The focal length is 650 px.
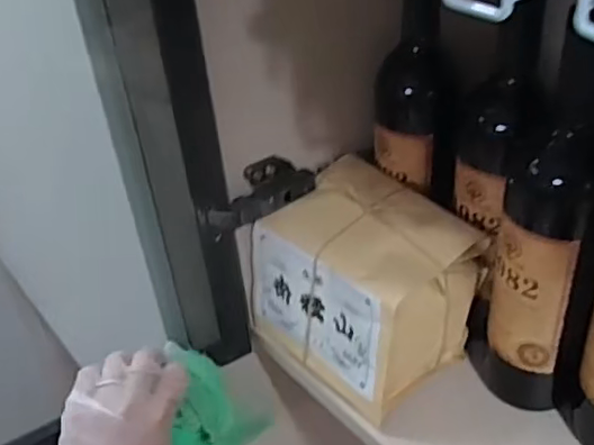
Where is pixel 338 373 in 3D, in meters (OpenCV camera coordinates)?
(0.032, 0.115, 0.505)

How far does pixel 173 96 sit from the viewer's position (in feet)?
1.510

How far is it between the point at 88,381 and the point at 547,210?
0.343m

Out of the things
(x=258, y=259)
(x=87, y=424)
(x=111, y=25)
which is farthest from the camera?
(x=258, y=259)

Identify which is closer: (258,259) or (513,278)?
(513,278)

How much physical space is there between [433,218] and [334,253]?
77mm

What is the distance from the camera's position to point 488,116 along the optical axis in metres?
0.459

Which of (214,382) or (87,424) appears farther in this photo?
(214,382)

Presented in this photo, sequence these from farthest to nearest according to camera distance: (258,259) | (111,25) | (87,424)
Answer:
(258,259)
(87,424)
(111,25)

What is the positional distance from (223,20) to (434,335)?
0.878 feet

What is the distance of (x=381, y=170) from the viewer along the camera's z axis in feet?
1.797

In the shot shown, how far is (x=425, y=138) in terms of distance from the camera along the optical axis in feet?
1.680

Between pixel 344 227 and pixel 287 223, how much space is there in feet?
0.157

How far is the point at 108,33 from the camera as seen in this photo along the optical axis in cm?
41.6

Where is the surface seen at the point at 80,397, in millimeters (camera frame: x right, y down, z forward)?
(-154, 124, 485)

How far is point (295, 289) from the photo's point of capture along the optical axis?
20.20 inches

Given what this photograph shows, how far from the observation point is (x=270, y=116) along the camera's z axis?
50.8cm

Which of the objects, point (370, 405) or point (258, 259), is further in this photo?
point (258, 259)

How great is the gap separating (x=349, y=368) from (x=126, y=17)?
0.949 ft

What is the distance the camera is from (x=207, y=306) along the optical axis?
1.848 feet

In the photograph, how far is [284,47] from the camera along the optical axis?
0.479m

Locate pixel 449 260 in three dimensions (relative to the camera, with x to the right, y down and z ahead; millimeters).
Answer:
(106, 26, 452)

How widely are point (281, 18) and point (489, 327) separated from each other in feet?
0.899
